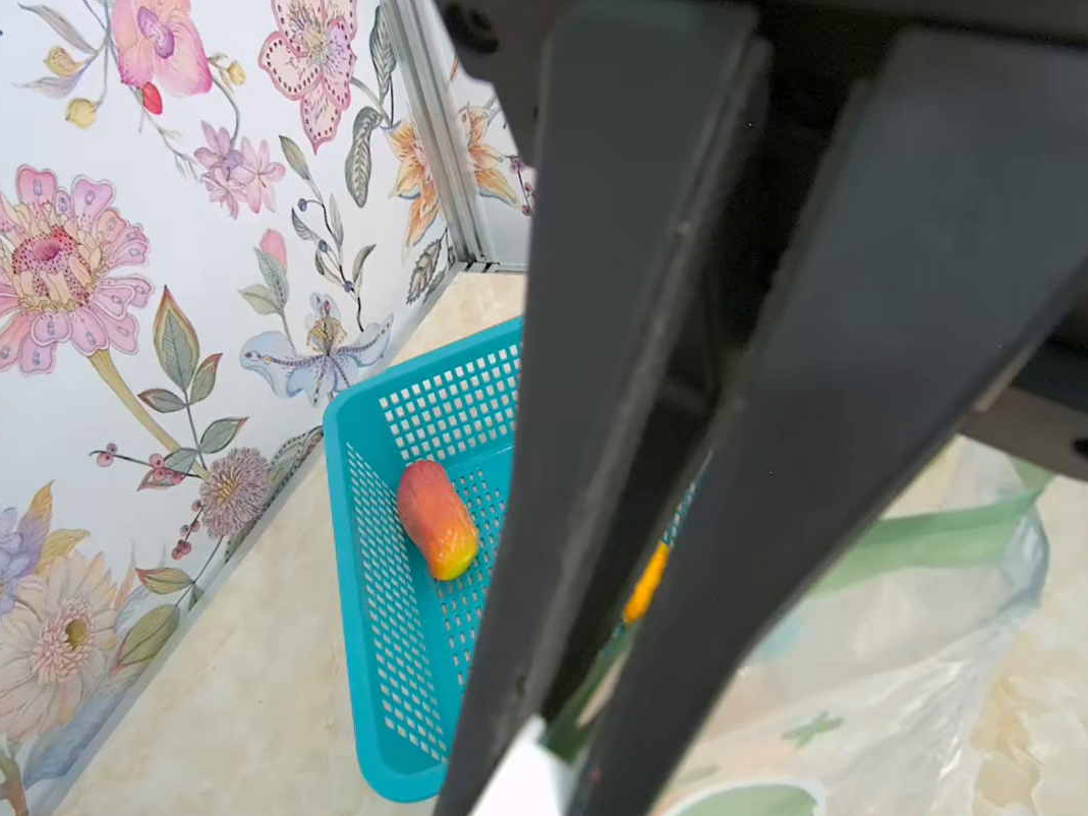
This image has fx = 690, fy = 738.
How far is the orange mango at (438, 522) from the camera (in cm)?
59.6
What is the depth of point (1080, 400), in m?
0.080
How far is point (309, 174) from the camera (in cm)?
71.8
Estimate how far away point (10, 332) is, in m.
0.488
